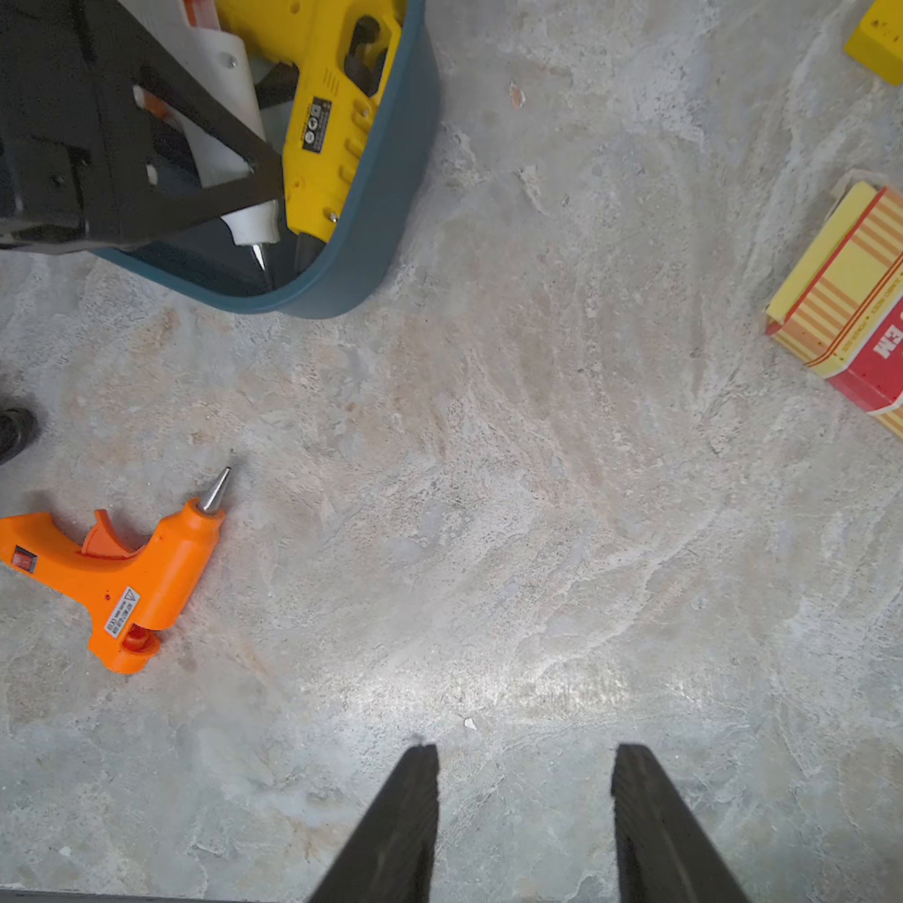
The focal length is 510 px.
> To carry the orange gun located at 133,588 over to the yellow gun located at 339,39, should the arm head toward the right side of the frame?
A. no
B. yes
B
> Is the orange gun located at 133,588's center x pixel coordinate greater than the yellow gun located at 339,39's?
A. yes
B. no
B
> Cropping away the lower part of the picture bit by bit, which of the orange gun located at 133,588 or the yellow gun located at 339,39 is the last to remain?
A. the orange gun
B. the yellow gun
B
